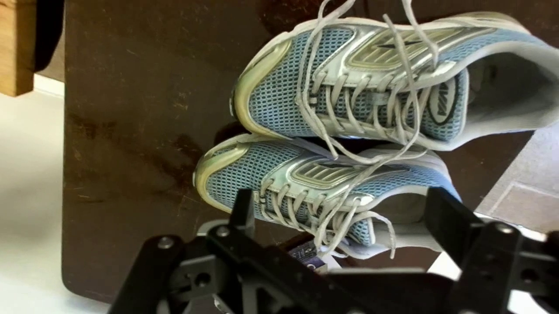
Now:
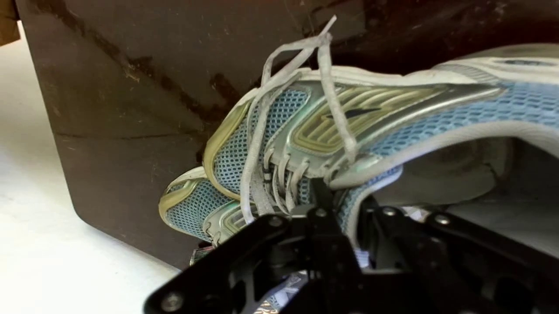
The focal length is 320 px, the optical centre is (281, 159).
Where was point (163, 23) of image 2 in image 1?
[224, 53]
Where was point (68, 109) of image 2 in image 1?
[94, 150]
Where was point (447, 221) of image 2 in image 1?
on the gripper
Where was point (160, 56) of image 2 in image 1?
[215, 83]
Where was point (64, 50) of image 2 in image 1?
[109, 87]
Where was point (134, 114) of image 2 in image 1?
[173, 144]
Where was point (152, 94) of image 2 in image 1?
[198, 120]
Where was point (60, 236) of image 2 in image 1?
out of view
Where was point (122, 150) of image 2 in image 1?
[148, 187]
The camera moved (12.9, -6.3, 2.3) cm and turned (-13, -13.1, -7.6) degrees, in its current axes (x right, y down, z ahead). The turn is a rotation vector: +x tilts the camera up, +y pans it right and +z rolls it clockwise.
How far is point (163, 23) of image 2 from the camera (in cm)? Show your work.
Same point in image 1: (224, 53)
Lens distortion: small
Corrected for the turn = (224, 53) rotated by (13, 13.1, 7.6) degrees = (317, -37)
Parallax in x = 317 - 163 = 154 px
Pixels from centre = 317 - 281 = 36 px
Depth = (focal length · move right - pixels from centre · move ahead) / parallax = (320 · 12.9 - 36 · 2.3) / 154 = (4128 - 82.8) / 154 = 4045.2 / 154 = 26.3 cm
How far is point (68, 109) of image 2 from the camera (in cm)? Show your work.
Same point in image 1: (94, 150)
Lens distortion: small
Corrected for the turn = (94, 150) rotated by (13, 13.1, 7.6) degrees = (184, 61)
Parallax in x = 184 - 68 = 116 px
Pixels from centre = 184 - 281 = -97 px
Depth = (focal length · move right - pixels from centre · move ahead) / parallax = (320 · 12.9 - (-97) · 2.3) / 116 = (4128 - (-223.1)) / 116 = 4351.1 / 116 = 37.5 cm
